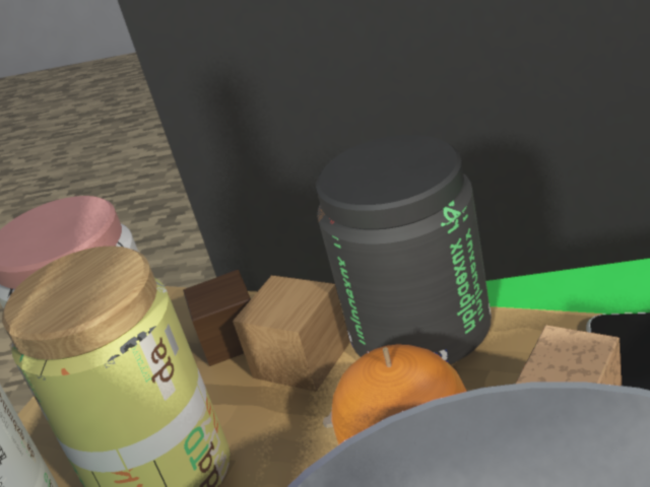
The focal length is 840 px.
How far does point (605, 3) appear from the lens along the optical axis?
0.785 meters

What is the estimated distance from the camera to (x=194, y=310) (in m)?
0.515

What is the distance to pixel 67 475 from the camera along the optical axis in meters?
0.474

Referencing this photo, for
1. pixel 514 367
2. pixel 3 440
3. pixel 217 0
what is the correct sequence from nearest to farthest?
1. pixel 3 440
2. pixel 514 367
3. pixel 217 0

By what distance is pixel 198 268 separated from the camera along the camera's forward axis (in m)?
2.075

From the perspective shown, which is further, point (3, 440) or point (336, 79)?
point (336, 79)

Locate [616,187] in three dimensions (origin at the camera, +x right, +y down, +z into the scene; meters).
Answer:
(0.307, -0.059, 0.889)

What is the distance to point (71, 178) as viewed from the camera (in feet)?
8.909

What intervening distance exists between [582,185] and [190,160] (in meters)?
0.417

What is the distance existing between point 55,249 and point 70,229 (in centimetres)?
1.8

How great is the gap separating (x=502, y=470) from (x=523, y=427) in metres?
0.023

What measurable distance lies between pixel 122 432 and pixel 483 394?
0.178 metres

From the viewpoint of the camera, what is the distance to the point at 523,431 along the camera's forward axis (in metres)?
0.304

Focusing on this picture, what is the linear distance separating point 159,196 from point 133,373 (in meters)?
2.131

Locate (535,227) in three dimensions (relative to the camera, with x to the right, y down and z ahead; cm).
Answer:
(23.0, -1.7, 92.3)

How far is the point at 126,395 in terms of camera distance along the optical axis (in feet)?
1.238

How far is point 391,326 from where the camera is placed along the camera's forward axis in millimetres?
458

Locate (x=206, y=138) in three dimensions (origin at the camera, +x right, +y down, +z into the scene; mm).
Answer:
(-125, -111, 888)

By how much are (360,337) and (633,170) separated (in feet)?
1.685

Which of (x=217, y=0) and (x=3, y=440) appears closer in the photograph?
(x=3, y=440)

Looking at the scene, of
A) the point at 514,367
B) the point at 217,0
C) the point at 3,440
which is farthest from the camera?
the point at 217,0

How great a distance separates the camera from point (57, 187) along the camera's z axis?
8.793 feet
